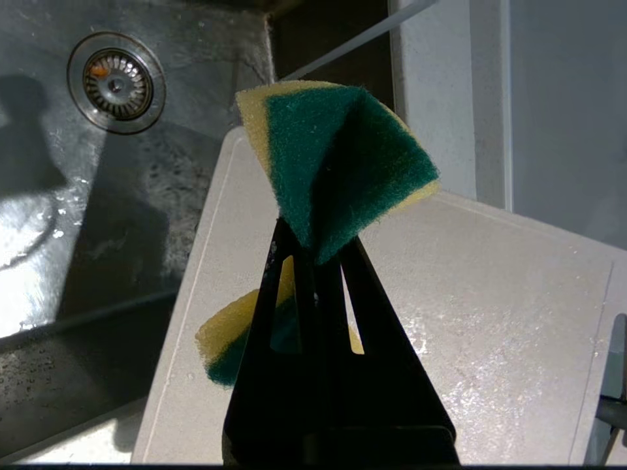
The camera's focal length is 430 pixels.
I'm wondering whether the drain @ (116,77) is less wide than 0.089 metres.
No.
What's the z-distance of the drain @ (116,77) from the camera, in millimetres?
~521 millimetres.
